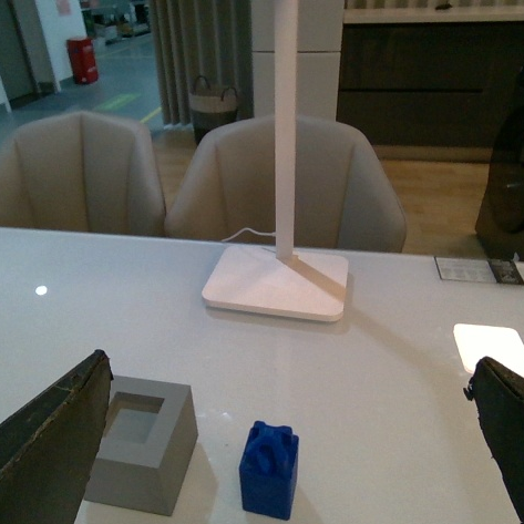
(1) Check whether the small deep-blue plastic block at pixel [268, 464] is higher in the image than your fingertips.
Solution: No
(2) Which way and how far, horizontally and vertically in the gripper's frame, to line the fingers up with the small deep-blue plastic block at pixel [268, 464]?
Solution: 0.3 centimeters to the right and 25.9 centimeters down
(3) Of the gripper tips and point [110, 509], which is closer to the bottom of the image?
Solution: Point [110, 509]
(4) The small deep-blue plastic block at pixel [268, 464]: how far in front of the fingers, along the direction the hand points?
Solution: Approximately 16.4 centimeters
